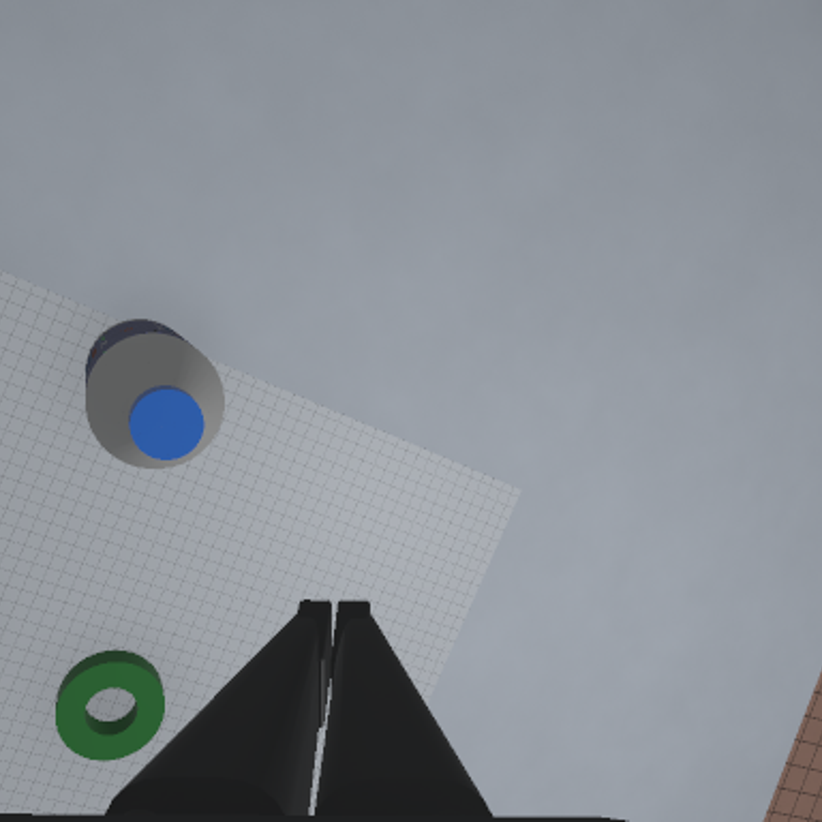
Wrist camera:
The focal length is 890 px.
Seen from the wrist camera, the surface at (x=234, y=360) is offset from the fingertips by 9.3 cm to the left.
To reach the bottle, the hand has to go left.
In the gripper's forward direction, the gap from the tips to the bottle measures 20.6 cm.
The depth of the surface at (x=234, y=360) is 57.9 cm.
